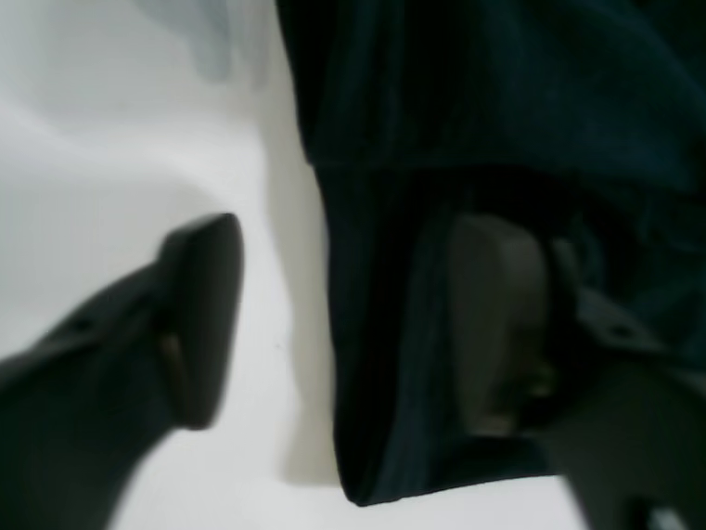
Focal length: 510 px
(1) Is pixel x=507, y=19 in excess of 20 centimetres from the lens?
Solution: no
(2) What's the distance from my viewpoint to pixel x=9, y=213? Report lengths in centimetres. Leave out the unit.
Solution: 13.7
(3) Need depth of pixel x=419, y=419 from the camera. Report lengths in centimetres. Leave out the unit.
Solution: 16.5
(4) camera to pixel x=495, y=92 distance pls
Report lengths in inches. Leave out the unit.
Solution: 5.5
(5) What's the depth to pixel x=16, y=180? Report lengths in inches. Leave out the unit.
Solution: 5.4
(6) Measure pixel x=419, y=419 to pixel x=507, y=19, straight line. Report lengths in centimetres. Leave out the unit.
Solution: 12.3
